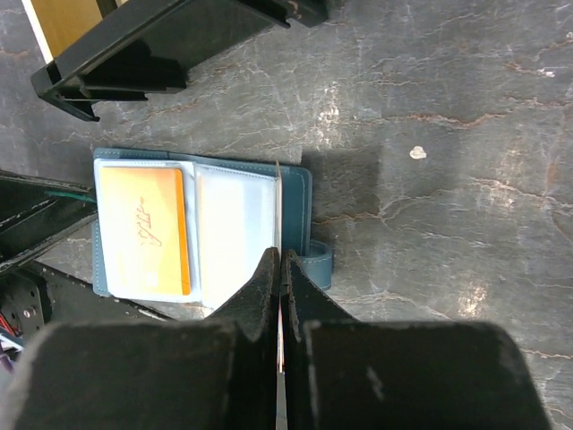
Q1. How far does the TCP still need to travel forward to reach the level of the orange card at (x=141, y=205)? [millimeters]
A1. 66mm

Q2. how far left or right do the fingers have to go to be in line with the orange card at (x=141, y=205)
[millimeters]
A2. 88mm left

